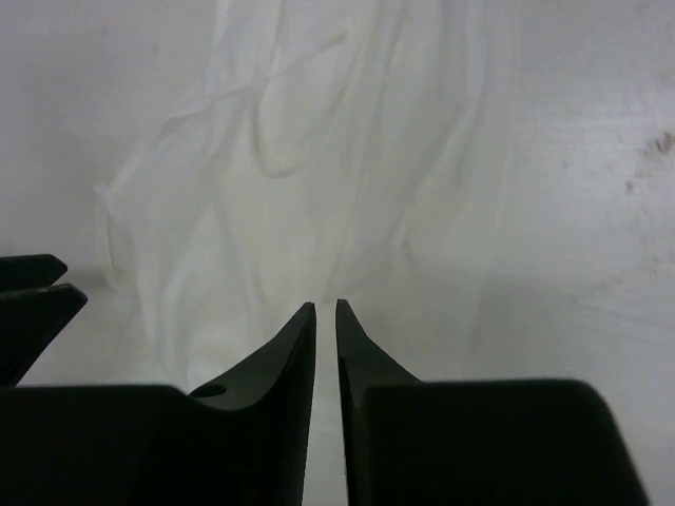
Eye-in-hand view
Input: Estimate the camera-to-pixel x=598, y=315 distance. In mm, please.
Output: about 166 mm
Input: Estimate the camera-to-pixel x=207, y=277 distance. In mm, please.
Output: about 254 mm
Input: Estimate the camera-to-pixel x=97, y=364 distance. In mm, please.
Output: about 304 mm
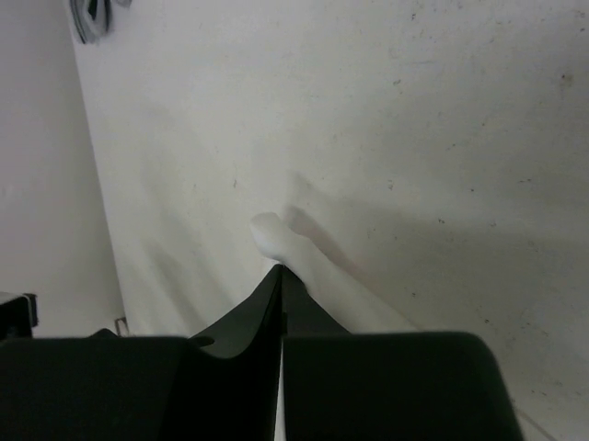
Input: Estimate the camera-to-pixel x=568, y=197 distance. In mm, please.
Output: about 76 mm
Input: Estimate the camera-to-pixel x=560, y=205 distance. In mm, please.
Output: about 77 mm
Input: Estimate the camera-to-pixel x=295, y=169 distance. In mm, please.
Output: about 148 mm
